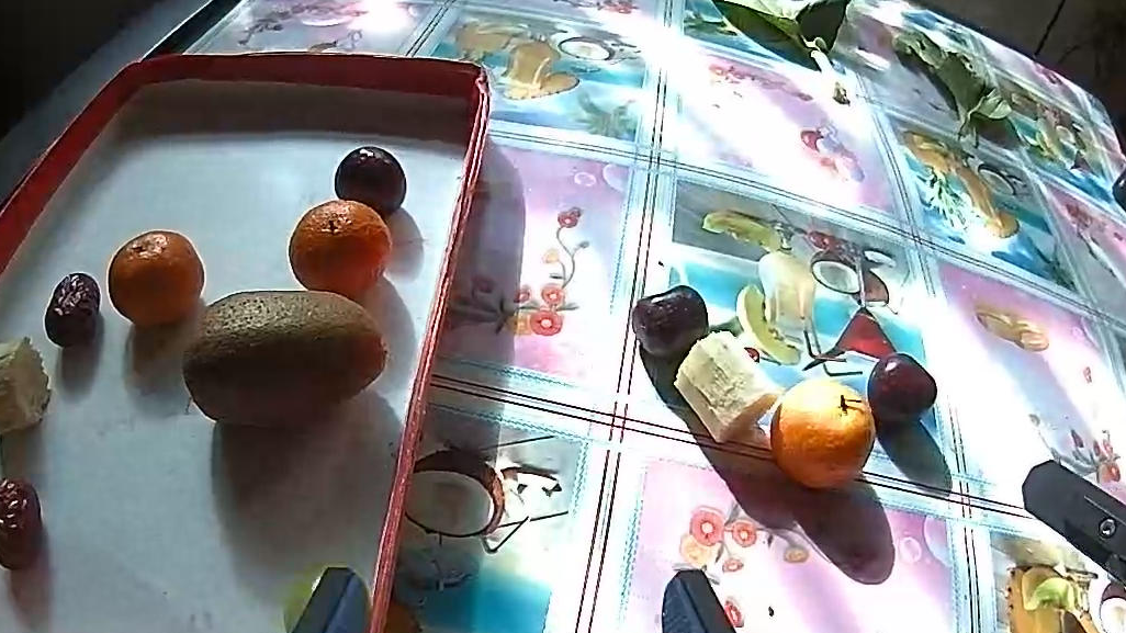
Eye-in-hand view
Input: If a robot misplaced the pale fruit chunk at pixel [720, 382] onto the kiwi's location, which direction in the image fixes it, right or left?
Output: right
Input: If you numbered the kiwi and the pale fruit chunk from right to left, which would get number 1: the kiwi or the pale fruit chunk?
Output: the pale fruit chunk
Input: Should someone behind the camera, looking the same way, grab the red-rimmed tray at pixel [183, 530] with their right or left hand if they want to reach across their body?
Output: right
